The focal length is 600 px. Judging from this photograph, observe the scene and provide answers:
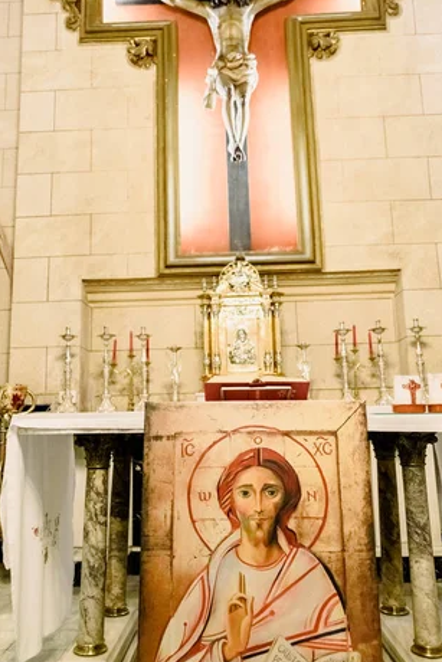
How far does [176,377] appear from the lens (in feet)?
13.9

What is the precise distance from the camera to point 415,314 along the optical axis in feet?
14.9

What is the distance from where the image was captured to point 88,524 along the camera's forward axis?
239 centimetres

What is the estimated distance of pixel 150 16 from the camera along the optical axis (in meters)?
5.14

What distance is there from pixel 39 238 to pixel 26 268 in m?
0.26

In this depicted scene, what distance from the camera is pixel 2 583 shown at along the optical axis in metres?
4.13

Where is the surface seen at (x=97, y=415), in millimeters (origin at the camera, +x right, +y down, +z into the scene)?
(-489, 332, 2367)

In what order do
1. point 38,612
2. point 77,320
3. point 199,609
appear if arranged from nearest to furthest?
point 199,609 → point 38,612 → point 77,320

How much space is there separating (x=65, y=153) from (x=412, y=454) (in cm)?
375

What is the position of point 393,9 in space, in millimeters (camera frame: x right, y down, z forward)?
(1461, -2723, 5037)

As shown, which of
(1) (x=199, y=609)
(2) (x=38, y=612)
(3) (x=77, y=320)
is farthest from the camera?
(3) (x=77, y=320)

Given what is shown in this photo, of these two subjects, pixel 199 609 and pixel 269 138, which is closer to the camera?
pixel 199 609

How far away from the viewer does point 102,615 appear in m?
2.35

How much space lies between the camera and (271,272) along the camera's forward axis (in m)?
4.70

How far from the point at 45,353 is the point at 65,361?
251 mm

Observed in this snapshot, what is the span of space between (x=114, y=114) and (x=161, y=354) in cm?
207

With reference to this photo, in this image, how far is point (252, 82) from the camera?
4809 mm

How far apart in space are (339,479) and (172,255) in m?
2.91

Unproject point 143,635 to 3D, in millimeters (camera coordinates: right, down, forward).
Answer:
(-256, 1003, 1990)

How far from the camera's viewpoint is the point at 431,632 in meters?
2.29

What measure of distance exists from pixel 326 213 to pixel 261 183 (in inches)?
23.0

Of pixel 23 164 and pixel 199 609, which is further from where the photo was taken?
pixel 23 164
